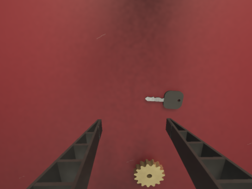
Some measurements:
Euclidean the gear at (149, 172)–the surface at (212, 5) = 25.6 cm.
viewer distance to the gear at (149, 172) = 22.6 cm.
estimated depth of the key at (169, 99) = 19.2 cm.
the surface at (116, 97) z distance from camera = 19.3 cm.
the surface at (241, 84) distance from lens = 18.9 cm.
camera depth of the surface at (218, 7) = 15.9 cm.
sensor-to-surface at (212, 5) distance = 15.8 cm.
